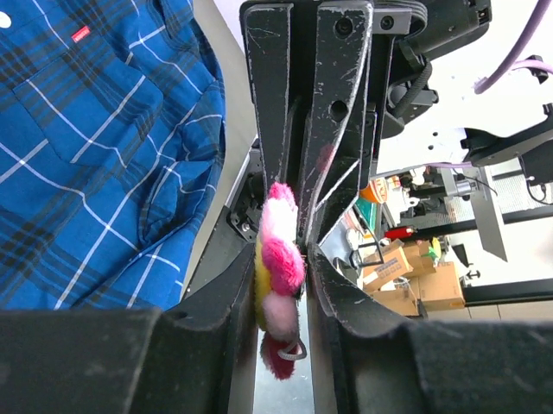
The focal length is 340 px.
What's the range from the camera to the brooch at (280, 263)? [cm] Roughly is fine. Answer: 10 cm
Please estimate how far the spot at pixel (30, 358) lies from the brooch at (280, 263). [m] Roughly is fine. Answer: 0.07 m
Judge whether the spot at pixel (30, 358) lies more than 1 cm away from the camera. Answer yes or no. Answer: yes
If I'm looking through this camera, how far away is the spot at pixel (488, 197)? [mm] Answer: 938 mm
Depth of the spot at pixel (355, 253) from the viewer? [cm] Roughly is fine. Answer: 99 cm
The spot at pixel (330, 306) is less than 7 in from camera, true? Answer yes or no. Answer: yes
